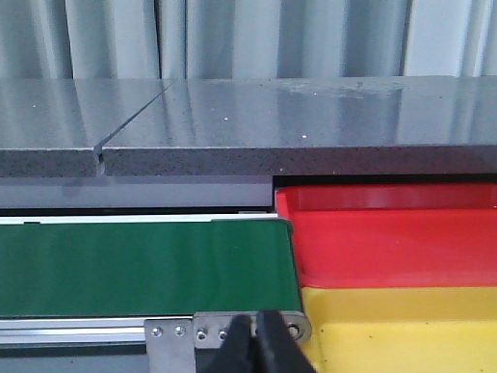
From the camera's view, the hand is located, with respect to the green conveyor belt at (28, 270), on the right.
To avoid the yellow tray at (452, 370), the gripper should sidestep left.
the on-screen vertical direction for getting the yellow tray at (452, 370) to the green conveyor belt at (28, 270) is up
